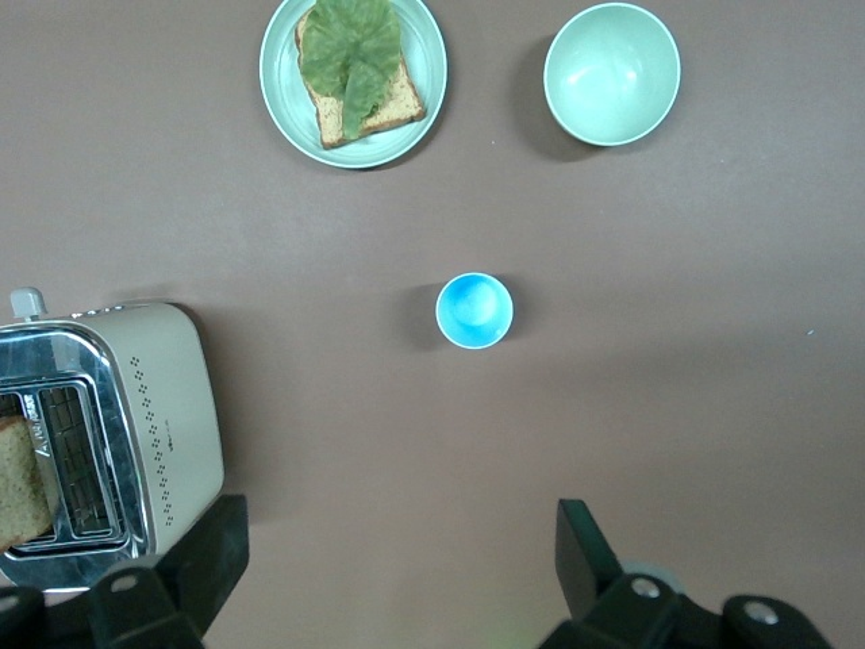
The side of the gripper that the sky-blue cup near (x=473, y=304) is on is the right.
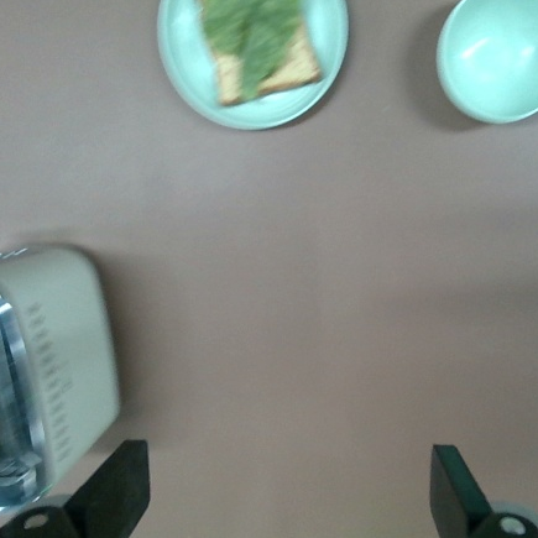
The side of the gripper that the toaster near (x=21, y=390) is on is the left.
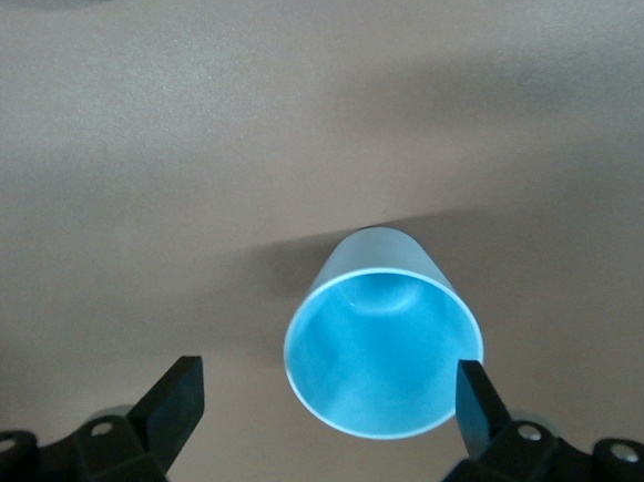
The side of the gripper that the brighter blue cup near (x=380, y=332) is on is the right.
